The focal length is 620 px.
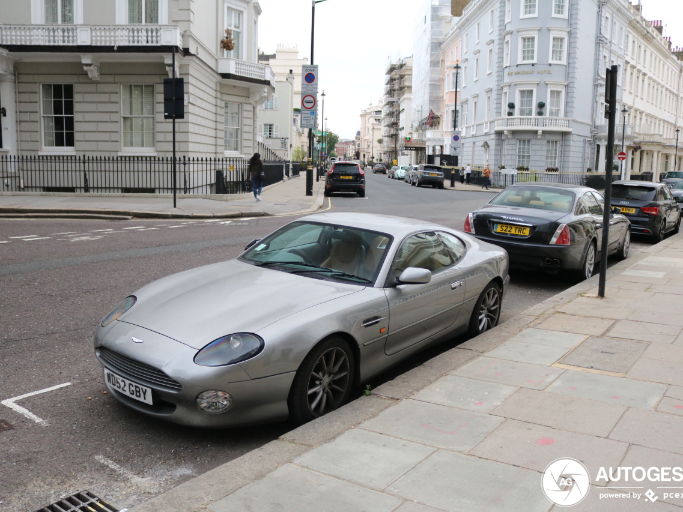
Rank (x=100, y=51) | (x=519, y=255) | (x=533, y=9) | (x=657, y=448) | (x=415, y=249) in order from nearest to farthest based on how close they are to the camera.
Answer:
1. (x=657, y=448)
2. (x=415, y=249)
3. (x=519, y=255)
4. (x=100, y=51)
5. (x=533, y=9)

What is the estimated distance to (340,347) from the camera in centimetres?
424

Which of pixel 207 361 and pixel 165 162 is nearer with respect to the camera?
pixel 207 361

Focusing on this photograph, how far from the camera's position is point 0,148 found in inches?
897

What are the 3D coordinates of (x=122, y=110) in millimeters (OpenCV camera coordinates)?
(-8079, -5378, 22708)

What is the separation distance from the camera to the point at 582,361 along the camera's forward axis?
5175 mm

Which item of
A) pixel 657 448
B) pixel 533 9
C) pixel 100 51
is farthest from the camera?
pixel 533 9

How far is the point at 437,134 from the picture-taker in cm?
7226

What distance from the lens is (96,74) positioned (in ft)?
72.2

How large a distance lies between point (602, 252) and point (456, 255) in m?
2.91

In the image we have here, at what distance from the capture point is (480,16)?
175ft

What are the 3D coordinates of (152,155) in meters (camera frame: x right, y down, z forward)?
(-6.99, -3.73, 22.75)

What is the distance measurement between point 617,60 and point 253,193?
41.6 m

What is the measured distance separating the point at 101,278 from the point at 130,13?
684 inches

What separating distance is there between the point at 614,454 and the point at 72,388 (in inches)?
147

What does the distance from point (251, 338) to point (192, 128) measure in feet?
66.8

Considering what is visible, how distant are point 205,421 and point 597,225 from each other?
7.87 metres

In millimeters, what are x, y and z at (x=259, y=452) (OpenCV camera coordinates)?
(-470, 1126, 3518)

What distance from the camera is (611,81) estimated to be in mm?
7349

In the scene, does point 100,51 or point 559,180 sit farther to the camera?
point 559,180

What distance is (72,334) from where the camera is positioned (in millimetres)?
5894

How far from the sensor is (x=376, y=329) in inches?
180

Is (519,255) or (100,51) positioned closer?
(519,255)
